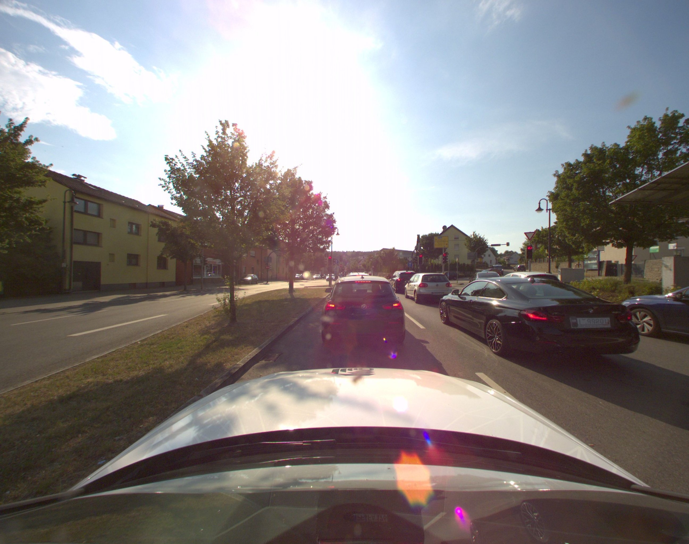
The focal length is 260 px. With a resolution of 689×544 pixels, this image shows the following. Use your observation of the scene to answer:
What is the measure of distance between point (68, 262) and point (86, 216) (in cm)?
352

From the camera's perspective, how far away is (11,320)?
8.88 meters

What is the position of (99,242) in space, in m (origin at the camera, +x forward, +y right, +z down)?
(19.74, -19.14, -2.12)

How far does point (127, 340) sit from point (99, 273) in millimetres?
19819

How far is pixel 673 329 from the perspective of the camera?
529 cm

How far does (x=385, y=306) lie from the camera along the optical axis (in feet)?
16.5

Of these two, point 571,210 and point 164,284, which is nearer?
point 571,210

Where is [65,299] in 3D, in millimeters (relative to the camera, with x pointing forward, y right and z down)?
(15261, -16795, 1708)

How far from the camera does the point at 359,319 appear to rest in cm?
488

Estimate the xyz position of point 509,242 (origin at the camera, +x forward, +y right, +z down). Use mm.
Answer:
(49916, 31125, -5264)

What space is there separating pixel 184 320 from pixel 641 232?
64.0 ft

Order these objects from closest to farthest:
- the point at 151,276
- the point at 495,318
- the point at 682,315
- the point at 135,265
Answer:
the point at 495,318
the point at 682,315
the point at 135,265
the point at 151,276

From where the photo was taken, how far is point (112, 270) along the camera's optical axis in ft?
67.8

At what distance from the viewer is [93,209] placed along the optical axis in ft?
64.6

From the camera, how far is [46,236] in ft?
53.7

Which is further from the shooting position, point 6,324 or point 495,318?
point 6,324

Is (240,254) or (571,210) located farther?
(240,254)

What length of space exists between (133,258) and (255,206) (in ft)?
85.0

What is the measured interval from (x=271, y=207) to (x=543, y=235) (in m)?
27.9

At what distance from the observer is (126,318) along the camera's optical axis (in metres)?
8.98

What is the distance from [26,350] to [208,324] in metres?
3.29

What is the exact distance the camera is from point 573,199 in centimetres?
1281

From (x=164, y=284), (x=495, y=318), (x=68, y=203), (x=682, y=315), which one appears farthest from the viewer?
(x=164, y=284)
